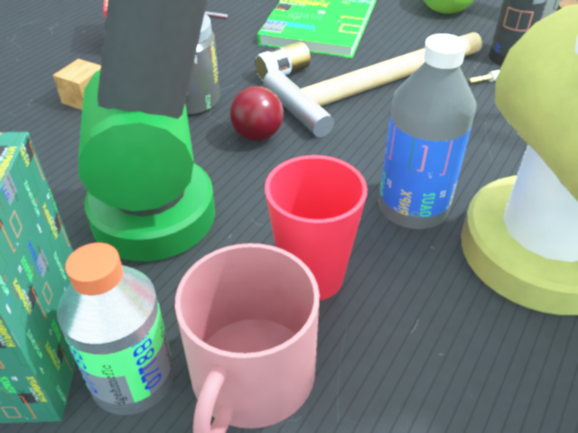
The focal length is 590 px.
Checking the cup seen at (317, 199) against the battery seen at (283, 59), the farther from the camera turns out to be the battery.
In the real scene, the bottle seen at (115, 331) and the hammer seen at (346, 86) are separated by 17in, point to point.
Measured from the camera, the hammer seen at (346, 86) is 27in away.
The depth of the bottle seen at (115, 331) is 14in.
The z-distance from the camera to the point at (182, 123) is 18in.
In camera coordinates, the point at (120, 419) has a depth of 16in.
From the look of it, the point at (209, 76) is 25in from the camera.
